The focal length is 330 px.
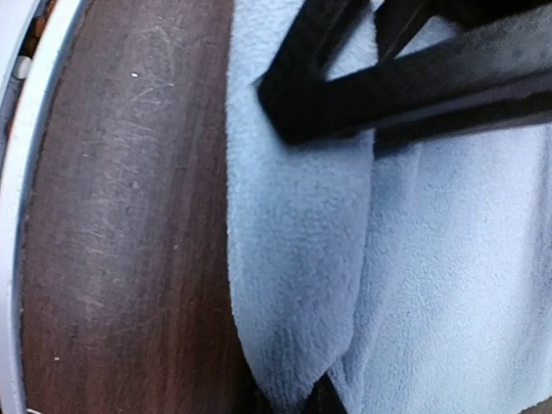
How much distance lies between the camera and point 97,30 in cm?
8.6

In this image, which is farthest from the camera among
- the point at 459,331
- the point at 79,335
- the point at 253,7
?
the point at 459,331

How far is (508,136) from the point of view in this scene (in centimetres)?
10.9

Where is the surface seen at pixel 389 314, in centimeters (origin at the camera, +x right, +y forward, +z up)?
(3.8, 10.3, -3.6)

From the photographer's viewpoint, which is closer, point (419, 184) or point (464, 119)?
point (464, 119)

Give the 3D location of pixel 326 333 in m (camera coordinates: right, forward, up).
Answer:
(0.013, 0.084, -0.034)

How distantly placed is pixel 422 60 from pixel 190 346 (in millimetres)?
101

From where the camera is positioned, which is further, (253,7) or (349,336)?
(349,336)

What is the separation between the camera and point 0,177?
3.29 inches

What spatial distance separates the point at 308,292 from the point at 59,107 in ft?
0.30

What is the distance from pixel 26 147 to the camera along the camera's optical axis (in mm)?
84

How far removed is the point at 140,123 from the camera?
9.1 centimetres

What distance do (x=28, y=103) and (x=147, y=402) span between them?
109mm

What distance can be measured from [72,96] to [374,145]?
3.72 inches

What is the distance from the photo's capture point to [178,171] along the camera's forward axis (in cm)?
9.4

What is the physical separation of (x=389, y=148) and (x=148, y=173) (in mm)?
73

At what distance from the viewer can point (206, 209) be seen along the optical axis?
0.10 m

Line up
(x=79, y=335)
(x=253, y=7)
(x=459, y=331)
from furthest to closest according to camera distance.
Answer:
1. (x=459, y=331)
2. (x=79, y=335)
3. (x=253, y=7)

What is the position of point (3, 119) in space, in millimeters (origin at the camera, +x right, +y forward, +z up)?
(-91, 82, 29)

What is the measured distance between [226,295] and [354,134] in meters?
0.06

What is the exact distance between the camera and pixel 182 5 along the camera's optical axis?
0.09 metres

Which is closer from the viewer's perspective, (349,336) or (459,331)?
(349,336)

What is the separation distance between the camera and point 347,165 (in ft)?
0.27
